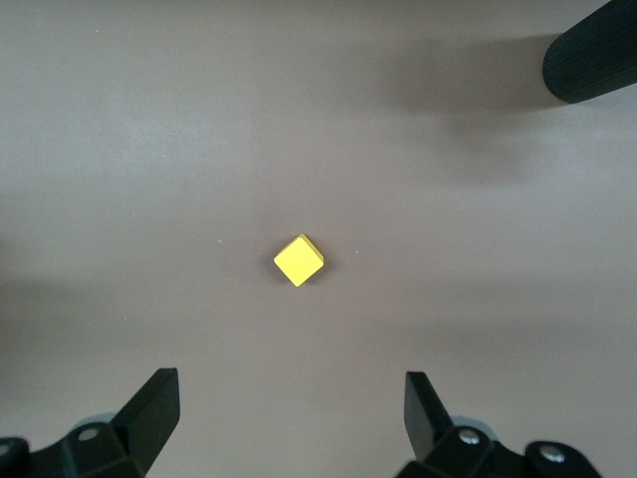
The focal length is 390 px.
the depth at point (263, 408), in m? It's 0.595 meters away.
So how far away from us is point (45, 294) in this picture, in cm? About 57.6 centimeters from the camera.
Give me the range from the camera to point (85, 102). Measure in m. Roughly 0.538 meters from the viewpoint.
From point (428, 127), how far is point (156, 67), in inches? My estimate is 15.2 inches.
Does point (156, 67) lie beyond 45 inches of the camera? no
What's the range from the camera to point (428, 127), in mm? It's about 535 millimeters away.
